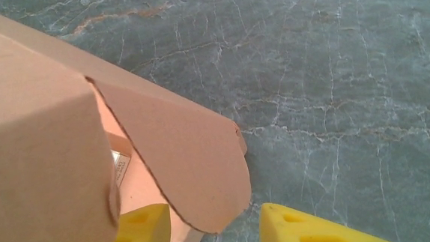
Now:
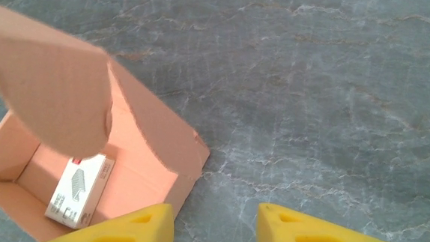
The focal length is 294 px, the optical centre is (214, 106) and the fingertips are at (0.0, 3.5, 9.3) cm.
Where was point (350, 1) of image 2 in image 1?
out of view
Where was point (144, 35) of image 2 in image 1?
out of view
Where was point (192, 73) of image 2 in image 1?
[222, 22]
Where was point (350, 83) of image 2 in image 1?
[413, 9]
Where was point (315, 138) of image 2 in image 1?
[381, 75]
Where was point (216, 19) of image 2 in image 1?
out of view
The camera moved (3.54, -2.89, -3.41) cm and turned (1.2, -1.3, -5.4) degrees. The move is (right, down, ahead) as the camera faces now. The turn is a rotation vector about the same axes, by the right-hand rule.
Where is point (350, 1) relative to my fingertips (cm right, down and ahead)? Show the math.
Same point in image 1: out of view, so can't triangulate
Depth by eye ≈ 24.3 cm
Right of the camera ≈ 11.4 cm
Down from the camera ≈ -8.8 cm
Offset = (right, down, depth) - fingertips = (11.4, -8.8, 24.3) - (0.0, 3.5, 9.3) = (11.4, -12.3, 15.0) cm
Between the fingers? no
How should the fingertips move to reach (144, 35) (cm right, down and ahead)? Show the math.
Same point in image 1: out of view, so can't triangulate
Depth by eye ≈ 27.9 cm
Right of the camera = (x - centre x) · depth / focal length = (144 - 214) · 27.9 / 294 = -6.6 cm
Down from the camera = (y - centre y) · depth / focal length = (35 - 106) · 27.9 / 294 = -6.7 cm
Offset = (right, down, depth) - fingertips = (-6.6, -6.7, 27.9) - (0.0, 3.5, 9.3) = (-6.6, -10.2, 18.6) cm
Between the fingers? no
